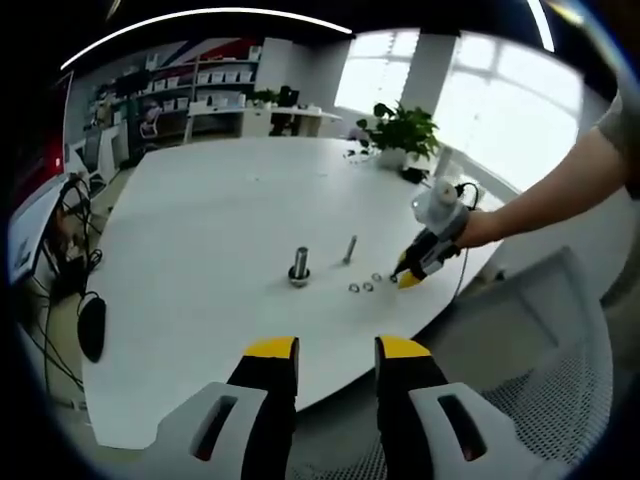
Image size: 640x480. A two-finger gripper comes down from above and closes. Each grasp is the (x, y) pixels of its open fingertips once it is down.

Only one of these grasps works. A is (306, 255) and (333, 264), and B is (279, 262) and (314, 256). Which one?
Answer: B

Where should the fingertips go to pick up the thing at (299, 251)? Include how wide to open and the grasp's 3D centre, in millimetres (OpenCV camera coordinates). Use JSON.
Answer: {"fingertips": [[290, 264], [310, 266]], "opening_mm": 31, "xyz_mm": [-51, 33, 325]}

